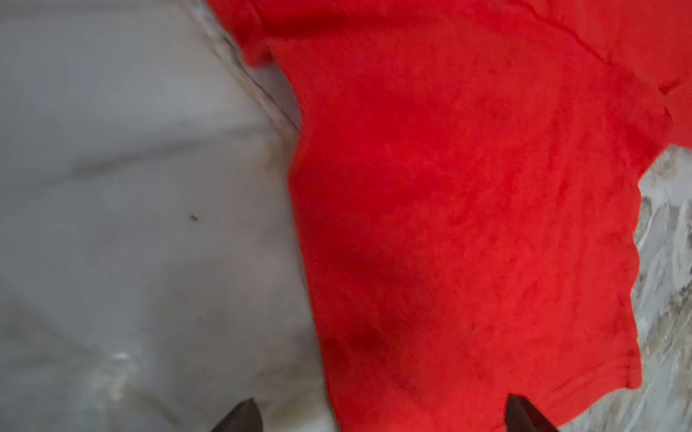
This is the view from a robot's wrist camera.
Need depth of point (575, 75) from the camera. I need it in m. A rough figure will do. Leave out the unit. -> 0.14
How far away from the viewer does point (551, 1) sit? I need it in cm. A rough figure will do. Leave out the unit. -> 13
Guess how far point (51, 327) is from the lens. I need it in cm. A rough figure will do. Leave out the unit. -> 9
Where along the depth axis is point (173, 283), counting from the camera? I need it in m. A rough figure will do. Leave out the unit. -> 0.10
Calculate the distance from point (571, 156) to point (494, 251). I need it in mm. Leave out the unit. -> 59
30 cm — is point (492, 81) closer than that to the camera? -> Yep
